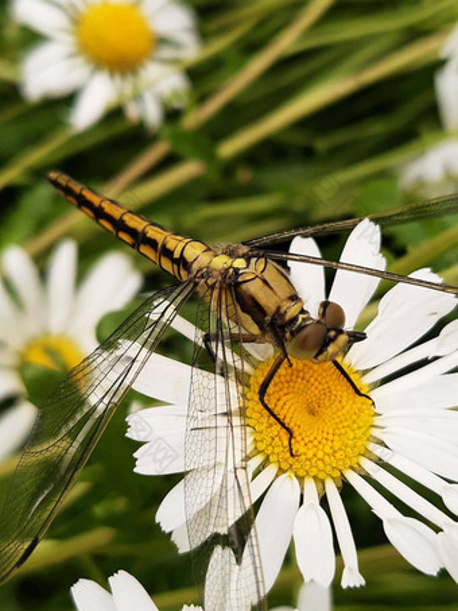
measured depth of the white petal at pixel 276,525 (cm): 15.0
viewer distance to the yellow pollen disc at pixel 310,418 (cm): 15.9
pixel 190,170 depth estimate (cm): 22.8
pixel 412,341 depth estimate (cm): 15.9
